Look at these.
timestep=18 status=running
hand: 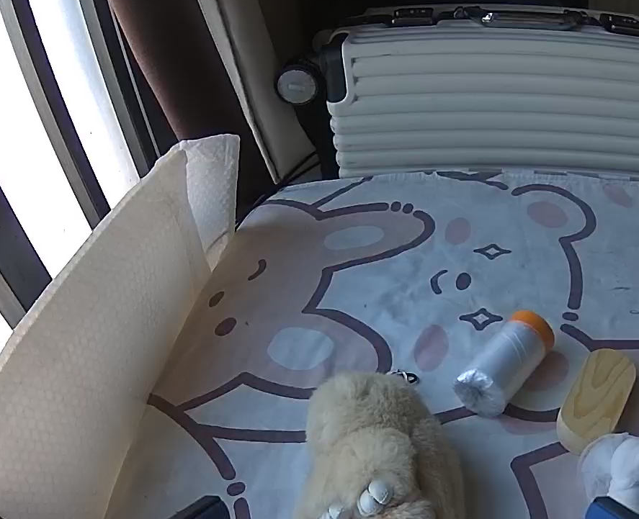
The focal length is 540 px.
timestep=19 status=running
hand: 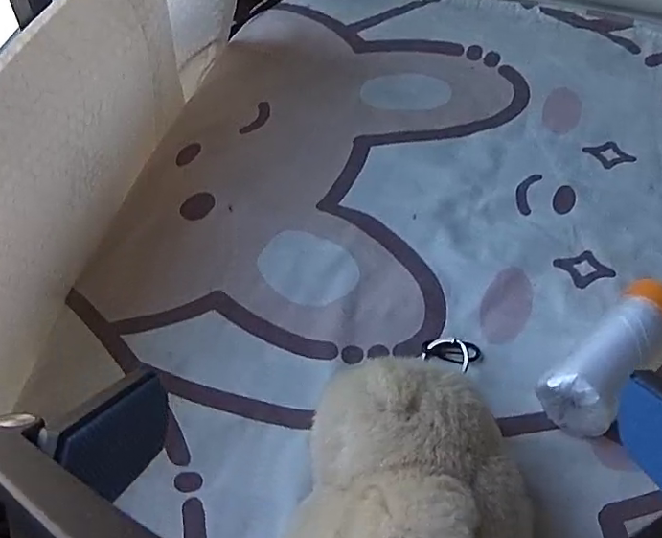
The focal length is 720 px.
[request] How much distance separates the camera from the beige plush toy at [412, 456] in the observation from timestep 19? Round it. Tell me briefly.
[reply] Roughly 28cm.
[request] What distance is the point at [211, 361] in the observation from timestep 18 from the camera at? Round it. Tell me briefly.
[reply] Maybe 51cm.
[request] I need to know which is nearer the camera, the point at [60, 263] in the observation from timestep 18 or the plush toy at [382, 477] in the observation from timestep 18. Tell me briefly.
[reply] the plush toy at [382, 477] in the observation from timestep 18
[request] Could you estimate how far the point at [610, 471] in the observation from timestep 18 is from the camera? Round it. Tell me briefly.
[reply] 29cm from the camera.
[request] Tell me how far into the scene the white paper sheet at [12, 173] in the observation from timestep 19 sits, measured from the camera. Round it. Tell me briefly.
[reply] I'd estimate 36cm.
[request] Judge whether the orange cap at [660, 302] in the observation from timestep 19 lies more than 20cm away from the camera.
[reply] Yes.
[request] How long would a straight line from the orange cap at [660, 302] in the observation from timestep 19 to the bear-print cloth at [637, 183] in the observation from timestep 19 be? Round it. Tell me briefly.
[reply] That's roughly 13cm.
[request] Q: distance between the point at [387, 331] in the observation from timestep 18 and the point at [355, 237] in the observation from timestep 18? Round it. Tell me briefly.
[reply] ~16cm
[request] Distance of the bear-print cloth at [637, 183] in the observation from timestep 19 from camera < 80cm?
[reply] Yes.
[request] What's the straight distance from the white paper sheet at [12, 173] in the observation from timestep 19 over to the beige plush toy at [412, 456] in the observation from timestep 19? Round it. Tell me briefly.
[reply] Approximately 25cm.
